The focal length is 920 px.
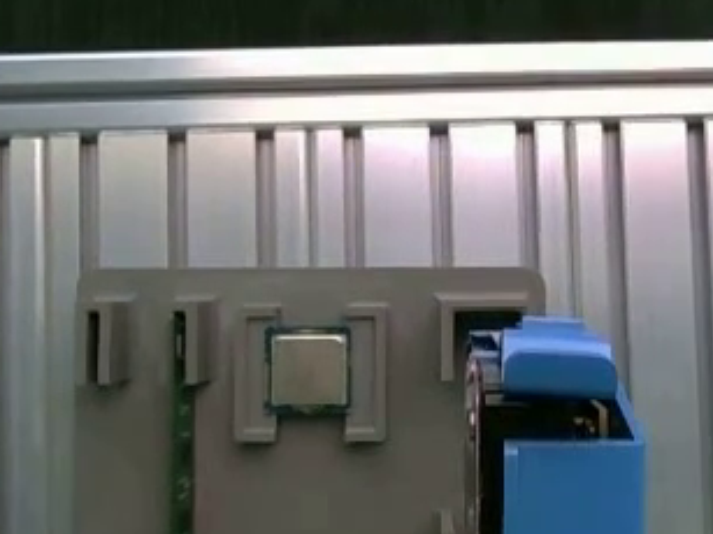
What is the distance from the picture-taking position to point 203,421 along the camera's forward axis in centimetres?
41.2

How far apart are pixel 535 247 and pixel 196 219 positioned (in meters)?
0.15

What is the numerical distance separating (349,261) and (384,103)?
2.87 inches

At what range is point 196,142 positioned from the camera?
1.390 feet

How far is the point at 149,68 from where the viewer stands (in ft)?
1.40

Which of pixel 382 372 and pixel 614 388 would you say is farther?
pixel 382 372

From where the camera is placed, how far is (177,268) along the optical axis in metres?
0.42

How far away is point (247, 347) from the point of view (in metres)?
0.40

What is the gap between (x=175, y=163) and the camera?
0.43m

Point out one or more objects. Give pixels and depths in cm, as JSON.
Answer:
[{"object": "small square silver processor chip", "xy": [305, 367], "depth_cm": 39.7}, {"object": "disk", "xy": [572, 514], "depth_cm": 12.2}, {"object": "grey plastic fixture plate", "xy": [351, 523], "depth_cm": 40.5}]

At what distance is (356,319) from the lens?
401mm

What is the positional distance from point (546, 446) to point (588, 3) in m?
1.19

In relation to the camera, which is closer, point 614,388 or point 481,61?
point 614,388

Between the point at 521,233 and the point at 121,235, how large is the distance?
17.8cm

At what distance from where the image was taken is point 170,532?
39.5 cm

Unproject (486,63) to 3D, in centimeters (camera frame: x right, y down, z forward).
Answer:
(5.9, -9.2, 41.2)

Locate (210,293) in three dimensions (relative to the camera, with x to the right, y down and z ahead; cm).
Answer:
(-6.3, 1.1, 41.3)
